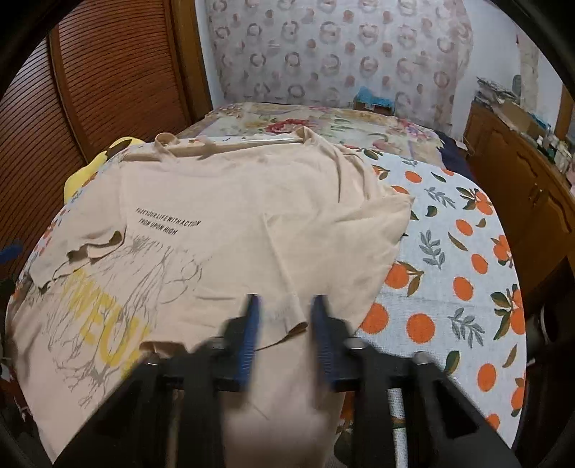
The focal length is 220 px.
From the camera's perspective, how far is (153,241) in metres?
0.176

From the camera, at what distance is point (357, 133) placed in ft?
2.908

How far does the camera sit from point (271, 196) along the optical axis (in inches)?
7.58

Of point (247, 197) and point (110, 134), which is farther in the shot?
point (110, 134)

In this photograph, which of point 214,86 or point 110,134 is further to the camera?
point 214,86

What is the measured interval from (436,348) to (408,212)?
11.1 cm

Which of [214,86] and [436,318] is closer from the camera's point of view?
[436,318]

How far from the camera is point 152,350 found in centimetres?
11.7

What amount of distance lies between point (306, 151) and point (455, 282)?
198mm

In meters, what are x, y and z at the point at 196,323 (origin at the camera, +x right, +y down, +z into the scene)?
(-0.050, 0.042, 0.127)

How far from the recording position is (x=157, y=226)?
0.187m

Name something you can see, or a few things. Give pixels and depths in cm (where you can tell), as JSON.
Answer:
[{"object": "slatted wardrobe door", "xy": [107, 90]}, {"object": "orange-print sheet", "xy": [449, 270], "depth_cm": 13.4}, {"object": "shirt", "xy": [234, 201], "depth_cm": 19.4}]

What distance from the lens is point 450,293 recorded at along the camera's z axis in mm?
123

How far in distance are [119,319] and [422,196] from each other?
27.7 centimetres

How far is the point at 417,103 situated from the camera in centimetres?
130.8

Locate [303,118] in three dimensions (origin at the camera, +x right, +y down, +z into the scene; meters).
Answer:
(0.114, -0.672, 1.024)

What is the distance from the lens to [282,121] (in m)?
1.005

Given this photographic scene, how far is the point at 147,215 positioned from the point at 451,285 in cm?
26.7
